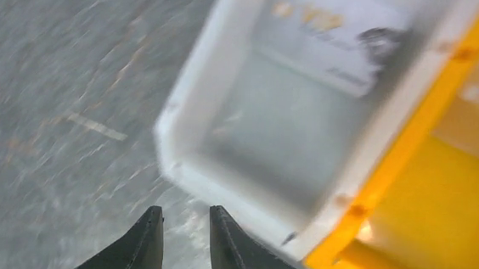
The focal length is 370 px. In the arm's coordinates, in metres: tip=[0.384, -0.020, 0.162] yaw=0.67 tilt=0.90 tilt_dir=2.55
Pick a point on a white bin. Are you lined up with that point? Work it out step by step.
White bin: pixel (274, 139)
Where the gripper would land if it went straight down: (246, 188)
Gap right in the image ~ 0.015 m
Gap up in the image ~ 0.034 m
Image right, in the arm's axes = (cos(yaw), sin(yaw)) = (cos(0.67), sin(0.67)) = (0.784, 0.621)
Image up, in the arm's axes = (-sin(yaw), cos(yaw)) = (-0.621, 0.784)
Move = gap right * image right + gap up * image up = 0.015 * (0.784, 0.621) + 0.034 * (-0.621, 0.784) = (-0.009, 0.036) m
Target = tip + move = (0.384, -0.020) + (-0.009, 0.036) = (0.375, 0.016) m
Distance to move = sqrt((-0.009)**2 + 0.036**2) = 0.037 m
Lined up (within 0.02 m)? 0.037 >= 0.02, so no
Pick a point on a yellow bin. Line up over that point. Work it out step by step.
Yellow bin: pixel (447, 216)
Where the gripper would land if it went straight down: (246, 188)
Gap right in the image ~ 0.127 m
Gap up in the image ~ -0.018 m
Image right, in the arm's axes = (cos(yaw), sin(yaw)) = (cos(0.67), sin(0.67)) = (0.784, 0.621)
Image up, in the arm's axes = (-sin(yaw), cos(yaw)) = (-0.621, 0.784)
Move = gap right * image right + gap up * image up = 0.127 * (0.784, 0.621) + (-0.018) * (-0.621, 0.784) = (0.111, 0.065) m
Target = tip + move = (0.384, -0.020) + (0.111, 0.065) = (0.495, 0.045) m
Distance to move = sqrt(0.111**2 + 0.065**2) = 0.129 m
Lined up before moving (within 0.02 m)? 0.129 >= 0.02, so no
